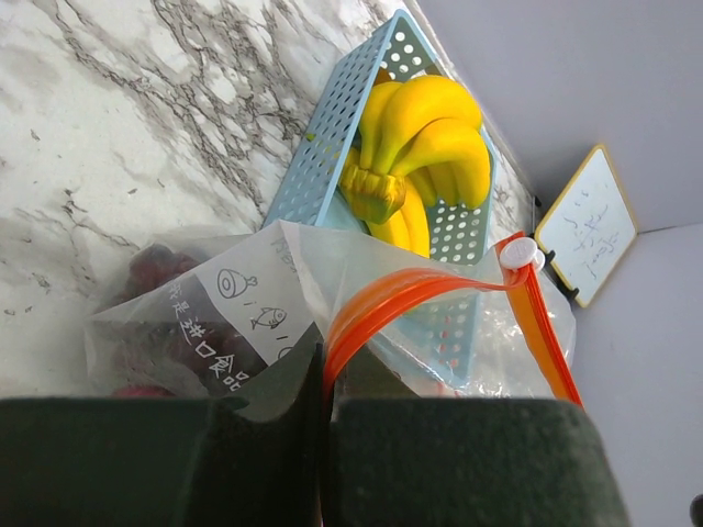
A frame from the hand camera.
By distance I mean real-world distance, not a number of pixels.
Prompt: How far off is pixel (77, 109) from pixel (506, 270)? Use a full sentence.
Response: Taking depth into account, pixel (506, 270) and pixel (77, 109) are 254 mm apart.

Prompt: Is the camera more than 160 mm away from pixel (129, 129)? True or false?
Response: True.

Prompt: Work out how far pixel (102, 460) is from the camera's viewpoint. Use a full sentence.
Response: Looking through the camera, pixel (102, 460) is about 30 mm away.

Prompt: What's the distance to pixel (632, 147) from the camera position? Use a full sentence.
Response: Pixel (632, 147) appears at a camera distance of 748 mm.

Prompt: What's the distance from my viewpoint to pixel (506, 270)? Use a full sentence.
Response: The depth of pixel (506, 270) is 172 mm.

